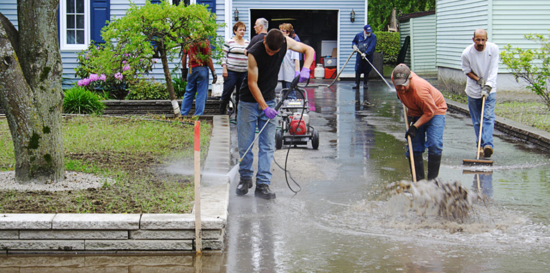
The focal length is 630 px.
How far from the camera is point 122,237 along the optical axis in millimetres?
4984

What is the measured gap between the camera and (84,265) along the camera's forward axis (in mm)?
4730

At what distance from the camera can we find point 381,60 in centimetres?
2441

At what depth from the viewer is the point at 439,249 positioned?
5012 millimetres

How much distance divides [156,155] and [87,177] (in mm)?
1624

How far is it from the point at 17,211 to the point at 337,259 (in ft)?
9.09

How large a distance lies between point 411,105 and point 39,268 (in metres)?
4.07

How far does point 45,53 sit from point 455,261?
436cm

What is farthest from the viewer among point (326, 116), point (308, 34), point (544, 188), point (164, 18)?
point (308, 34)

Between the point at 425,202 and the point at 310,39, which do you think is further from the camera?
the point at 310,39

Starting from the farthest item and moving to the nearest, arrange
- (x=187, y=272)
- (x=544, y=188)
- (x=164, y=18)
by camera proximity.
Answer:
(x=164, y=18) → (x=544, y=188) → (x=187, y=272)

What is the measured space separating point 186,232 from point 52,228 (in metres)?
1.05

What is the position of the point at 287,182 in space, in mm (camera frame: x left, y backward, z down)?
(-139, -6879, 508)

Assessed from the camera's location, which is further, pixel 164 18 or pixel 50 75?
pixel 164 18

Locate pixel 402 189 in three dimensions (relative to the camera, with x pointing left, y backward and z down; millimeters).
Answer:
(-1199, -5898, 501)

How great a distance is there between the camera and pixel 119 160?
25.8ft

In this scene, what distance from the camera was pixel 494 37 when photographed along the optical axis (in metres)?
15.6

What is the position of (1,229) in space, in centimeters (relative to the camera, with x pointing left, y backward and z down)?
(215, -493, 73)

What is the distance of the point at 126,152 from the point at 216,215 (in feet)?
11.7

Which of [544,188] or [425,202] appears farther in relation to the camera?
[544,188]

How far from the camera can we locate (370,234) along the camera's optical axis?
17.8ft

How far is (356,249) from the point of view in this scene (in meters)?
5.04

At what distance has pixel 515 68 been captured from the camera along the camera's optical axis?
1268 cm
